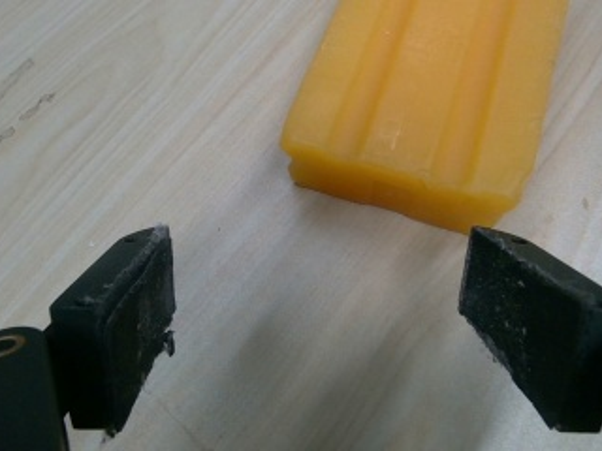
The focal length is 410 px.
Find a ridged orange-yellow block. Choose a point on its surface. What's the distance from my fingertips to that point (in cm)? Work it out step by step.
Where the fingertips would meet: pixel (317, 252), depth: about 11.4 cm
Ridged orange-yellow block: pixel (412, 126), depth: about 11.8 cm
Ahead = object depth - fingertip depth = 11.8 - 11.4 = 0.4 cm
Right of the fingertips: about 2.8 cm
Down from the fingertips: about -3.6 cm
Straight-line distance = sqrt(ahead^2 + right^2 + down^2) = sqrt(0.4^2 + 2.8^2 + (-3.6)^2) = 4.6 cm
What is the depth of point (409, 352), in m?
0.127
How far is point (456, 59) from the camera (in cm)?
12.4
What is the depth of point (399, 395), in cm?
12.3
